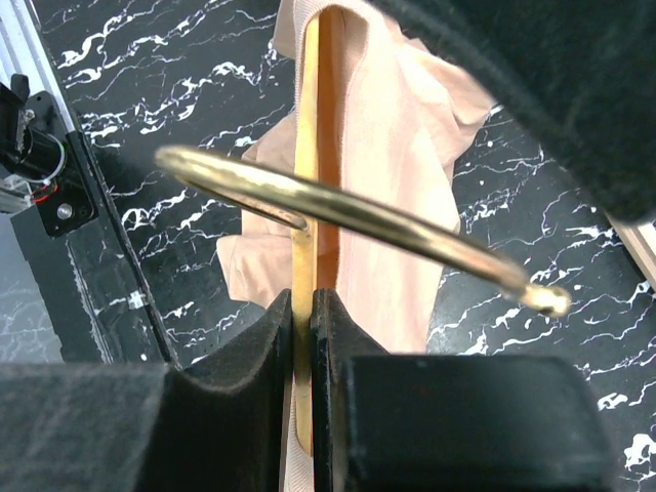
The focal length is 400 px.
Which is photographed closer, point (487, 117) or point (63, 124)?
point (487, 117)

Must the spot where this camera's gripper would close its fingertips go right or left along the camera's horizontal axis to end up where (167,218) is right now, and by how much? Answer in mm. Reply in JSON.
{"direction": "left", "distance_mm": 193}

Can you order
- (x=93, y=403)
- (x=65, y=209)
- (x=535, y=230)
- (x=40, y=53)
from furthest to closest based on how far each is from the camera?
(x=40, y=53), (x=65, y=209), (x=535, y=230), (x=93, y=403)

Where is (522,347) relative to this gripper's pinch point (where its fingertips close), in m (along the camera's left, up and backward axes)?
(-0.220, -0.091, -0.289)

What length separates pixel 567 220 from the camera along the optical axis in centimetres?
45.3

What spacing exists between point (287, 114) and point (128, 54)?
243 millimetres

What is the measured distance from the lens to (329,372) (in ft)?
0.260

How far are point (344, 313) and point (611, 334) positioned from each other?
0.439 meters

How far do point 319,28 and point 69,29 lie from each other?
57.4 cm

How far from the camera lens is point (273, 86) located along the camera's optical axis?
513 millimetres

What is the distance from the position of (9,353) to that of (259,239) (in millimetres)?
353

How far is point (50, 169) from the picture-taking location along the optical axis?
0.500 meters

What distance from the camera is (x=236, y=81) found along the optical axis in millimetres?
520

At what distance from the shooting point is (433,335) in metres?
0.449

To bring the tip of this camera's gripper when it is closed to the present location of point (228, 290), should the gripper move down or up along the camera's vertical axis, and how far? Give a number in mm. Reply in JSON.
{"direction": "down", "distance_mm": 32}

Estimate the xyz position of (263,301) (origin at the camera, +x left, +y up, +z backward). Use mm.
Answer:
(72, -58, -449)

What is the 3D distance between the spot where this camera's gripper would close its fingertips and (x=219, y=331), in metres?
0.356

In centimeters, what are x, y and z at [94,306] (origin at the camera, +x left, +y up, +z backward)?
(29.0, -7.1, -49.6)

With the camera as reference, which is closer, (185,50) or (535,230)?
(535,230)

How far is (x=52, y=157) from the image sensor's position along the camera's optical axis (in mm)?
496

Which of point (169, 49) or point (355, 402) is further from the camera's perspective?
point (169, 49)

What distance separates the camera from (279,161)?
479 mm

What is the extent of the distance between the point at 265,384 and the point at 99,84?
606 millimetres

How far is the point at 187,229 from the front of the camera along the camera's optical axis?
1.632 feet

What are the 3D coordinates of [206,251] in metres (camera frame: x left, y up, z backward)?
(0.149, -0.002, -0.491)

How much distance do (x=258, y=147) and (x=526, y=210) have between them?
323 millimetres

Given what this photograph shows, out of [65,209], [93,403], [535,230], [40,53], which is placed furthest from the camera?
[40,53]
